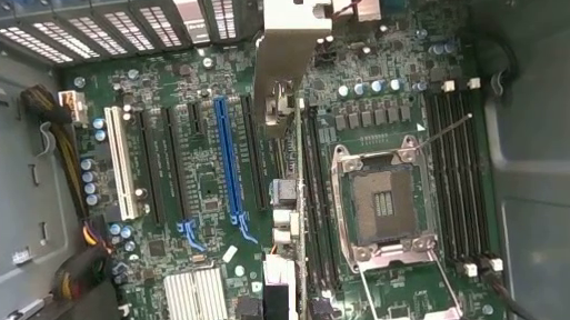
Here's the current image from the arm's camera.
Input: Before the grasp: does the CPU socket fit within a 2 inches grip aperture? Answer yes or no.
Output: No
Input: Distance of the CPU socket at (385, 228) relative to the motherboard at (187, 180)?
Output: 6.3 inches
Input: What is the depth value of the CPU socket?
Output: 13.6 inches
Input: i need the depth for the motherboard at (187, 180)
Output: 13.4 inches
